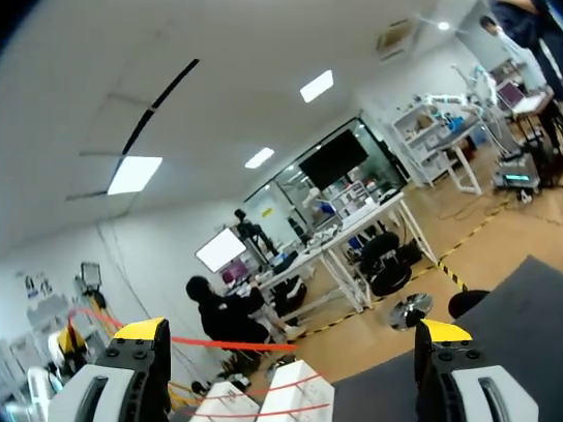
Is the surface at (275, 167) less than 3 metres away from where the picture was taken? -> No
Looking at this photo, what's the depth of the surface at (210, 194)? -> 4.85 metres.
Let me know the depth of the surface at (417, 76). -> I'd say 3.35 metres.
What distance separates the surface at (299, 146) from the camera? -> Close to 5.72 metres.
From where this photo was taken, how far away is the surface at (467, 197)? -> About 2.05 metres from the camera.
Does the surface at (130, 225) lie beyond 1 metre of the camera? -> Yes
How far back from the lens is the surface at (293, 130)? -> Estimated at 4.49 metres.
